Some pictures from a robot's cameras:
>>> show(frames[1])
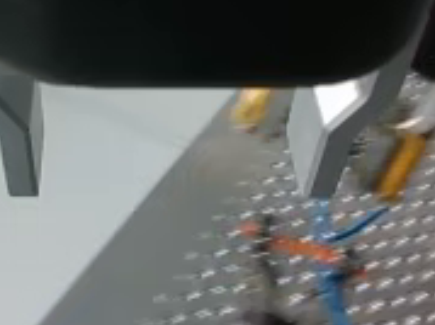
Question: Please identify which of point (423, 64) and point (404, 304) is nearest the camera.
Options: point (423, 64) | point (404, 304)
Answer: point (423, 64)

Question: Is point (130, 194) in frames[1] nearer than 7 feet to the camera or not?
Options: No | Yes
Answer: Yes

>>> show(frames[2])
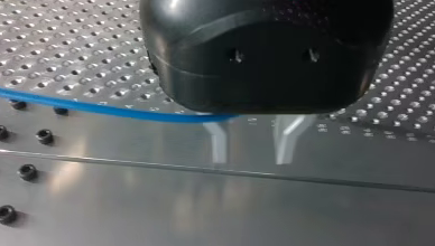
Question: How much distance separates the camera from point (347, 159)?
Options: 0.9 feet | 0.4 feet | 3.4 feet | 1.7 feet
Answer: 0.9 feet

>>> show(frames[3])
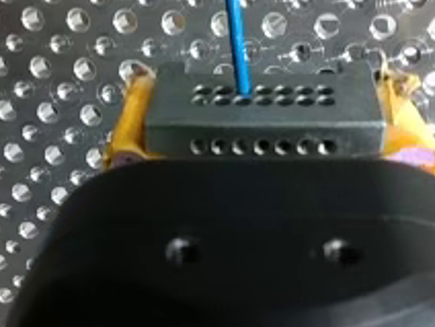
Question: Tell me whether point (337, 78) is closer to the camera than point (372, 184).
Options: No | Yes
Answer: No

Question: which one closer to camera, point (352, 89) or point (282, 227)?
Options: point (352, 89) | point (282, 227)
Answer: point (282, 227)

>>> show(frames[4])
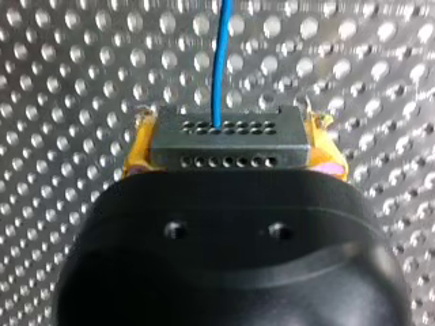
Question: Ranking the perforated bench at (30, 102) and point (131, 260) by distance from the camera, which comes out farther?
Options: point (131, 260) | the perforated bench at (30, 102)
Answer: the perforated bench at (30, 102)

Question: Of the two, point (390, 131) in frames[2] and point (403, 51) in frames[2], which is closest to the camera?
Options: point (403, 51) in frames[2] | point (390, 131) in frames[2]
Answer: point (390, 131) in frames[2]

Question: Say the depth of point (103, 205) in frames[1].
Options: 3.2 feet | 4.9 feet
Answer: 4.9 feet

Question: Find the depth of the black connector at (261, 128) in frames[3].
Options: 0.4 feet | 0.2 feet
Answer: 0.4 feet

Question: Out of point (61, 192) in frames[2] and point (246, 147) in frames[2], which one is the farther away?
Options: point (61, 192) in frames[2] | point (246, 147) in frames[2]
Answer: point (246, 147) in frames[2]

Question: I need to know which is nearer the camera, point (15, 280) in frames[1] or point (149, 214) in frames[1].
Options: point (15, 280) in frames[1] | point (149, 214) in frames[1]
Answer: point (149, 214) in frames[1]

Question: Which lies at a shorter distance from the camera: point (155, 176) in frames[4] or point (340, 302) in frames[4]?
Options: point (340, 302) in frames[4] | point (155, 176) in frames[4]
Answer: point (340, 302) in frames[4]

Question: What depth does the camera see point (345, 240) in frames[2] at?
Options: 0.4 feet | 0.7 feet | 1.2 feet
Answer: 0.7 feet

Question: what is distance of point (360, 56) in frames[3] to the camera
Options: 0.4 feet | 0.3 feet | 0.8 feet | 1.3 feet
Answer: 0.8 feet

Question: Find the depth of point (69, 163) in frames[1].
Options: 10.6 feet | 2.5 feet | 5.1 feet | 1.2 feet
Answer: 5.1 feet

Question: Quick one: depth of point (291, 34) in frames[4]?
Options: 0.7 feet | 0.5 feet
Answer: 0.7 feet

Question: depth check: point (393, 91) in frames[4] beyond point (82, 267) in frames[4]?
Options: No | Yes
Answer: Yes

